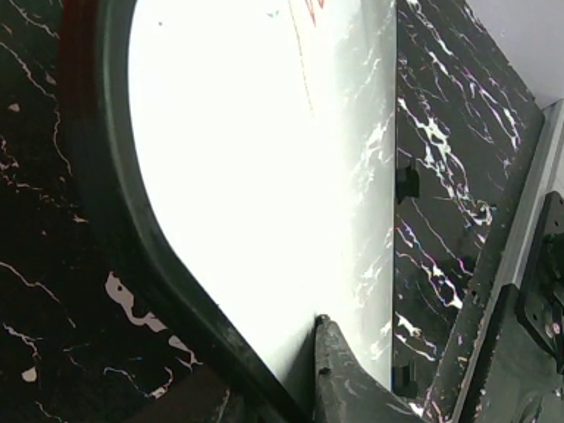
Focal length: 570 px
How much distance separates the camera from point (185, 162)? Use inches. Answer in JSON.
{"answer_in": 3.0}
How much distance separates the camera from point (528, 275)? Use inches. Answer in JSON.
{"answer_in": 19.8}
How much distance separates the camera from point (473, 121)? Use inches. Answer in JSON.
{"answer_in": 22.5}
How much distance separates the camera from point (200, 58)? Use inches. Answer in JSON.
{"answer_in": 3.3}
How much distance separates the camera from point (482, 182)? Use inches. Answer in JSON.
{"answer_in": 21.1}
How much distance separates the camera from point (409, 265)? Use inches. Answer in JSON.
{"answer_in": 16.3}
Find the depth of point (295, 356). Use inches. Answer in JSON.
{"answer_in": 4.6}
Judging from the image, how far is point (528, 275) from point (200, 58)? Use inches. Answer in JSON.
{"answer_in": 19.1}
